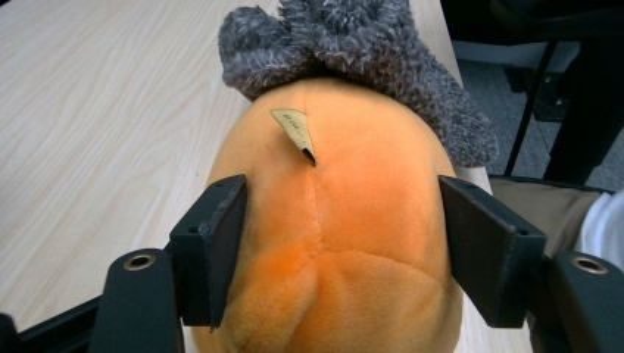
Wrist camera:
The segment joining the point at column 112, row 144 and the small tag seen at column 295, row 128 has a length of 24 cm.
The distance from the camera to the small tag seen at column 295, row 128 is 8 cm.
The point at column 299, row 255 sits 8 cm from the camera.
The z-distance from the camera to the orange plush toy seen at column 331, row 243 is 8 cm.
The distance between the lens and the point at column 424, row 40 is 33 cm.
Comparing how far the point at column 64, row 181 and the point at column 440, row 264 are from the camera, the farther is the point at column 64, row 181.
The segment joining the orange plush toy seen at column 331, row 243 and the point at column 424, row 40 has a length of 32 cm.
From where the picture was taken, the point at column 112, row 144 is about 26 cm away.
